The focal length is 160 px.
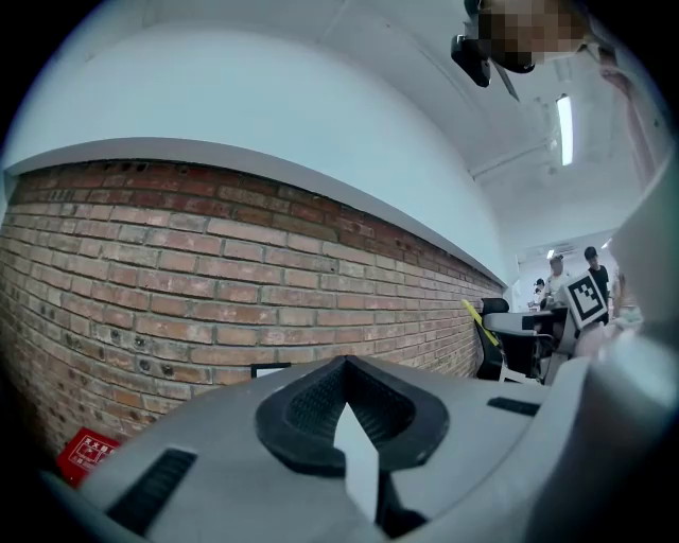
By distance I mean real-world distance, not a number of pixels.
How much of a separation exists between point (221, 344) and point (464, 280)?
1.53 m

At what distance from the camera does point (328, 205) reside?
1.872 feet

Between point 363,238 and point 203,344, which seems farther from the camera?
point 363,238

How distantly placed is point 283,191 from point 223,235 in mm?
245

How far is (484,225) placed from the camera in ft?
4.52

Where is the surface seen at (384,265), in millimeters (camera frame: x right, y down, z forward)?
(186, -31, 668)

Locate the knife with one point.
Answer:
(480, 323)

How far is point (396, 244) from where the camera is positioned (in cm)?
72.8

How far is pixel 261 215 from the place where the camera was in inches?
17.58

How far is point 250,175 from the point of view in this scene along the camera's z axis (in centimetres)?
43.9

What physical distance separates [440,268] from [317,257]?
0.82m

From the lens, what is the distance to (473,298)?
1.20 metres

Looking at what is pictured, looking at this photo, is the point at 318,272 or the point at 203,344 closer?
the point at 203,344

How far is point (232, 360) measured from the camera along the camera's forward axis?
35.0 centimetres

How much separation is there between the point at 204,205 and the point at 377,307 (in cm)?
68.4

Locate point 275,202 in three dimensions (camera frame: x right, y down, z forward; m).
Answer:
(-0.213, -0.231, 0.473)

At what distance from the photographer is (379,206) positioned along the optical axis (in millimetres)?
549

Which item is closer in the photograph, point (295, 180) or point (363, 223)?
point (295, 180)
